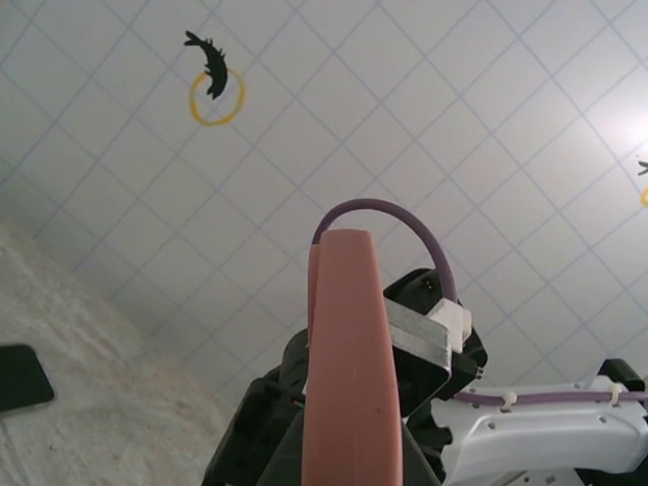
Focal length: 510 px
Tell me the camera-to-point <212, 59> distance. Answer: ~657 mm.
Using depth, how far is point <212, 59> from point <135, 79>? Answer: ~105 mm.
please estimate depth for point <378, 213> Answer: ~706 mm.
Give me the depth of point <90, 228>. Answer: ~731 mm.
